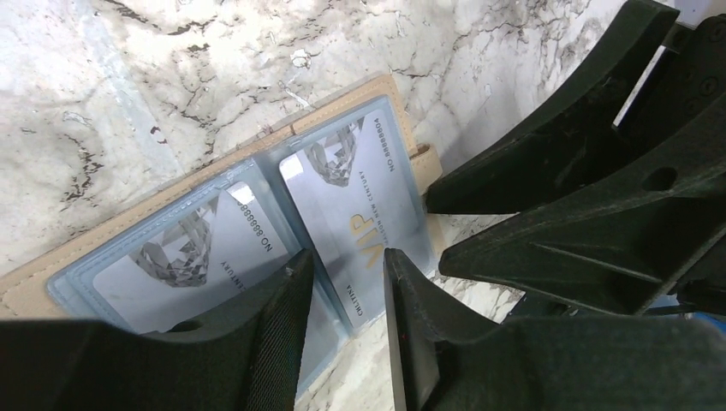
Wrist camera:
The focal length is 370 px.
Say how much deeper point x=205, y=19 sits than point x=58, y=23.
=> 23 mm
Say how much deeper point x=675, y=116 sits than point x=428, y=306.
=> 56 mm
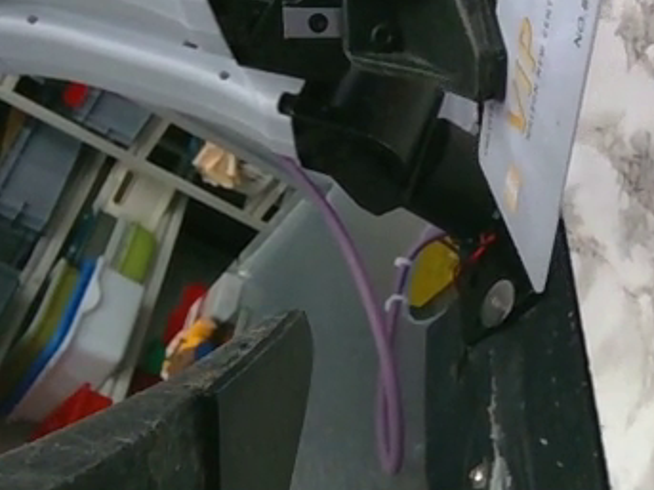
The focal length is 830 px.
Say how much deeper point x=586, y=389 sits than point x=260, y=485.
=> 260 mm
